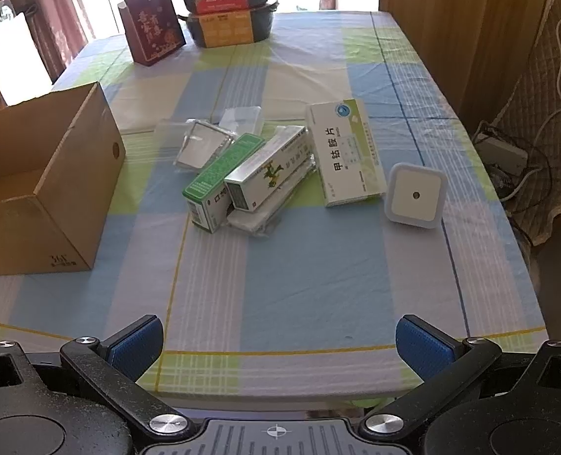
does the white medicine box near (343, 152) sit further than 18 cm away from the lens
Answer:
yes
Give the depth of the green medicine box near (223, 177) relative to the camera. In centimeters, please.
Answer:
38.1 cm
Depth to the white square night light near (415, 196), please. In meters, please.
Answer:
0.371 m
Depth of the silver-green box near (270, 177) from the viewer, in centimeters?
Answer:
39.8 cm
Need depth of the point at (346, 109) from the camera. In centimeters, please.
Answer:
41.0 cm
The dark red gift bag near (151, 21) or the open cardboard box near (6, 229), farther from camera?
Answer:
the dark red gift bag
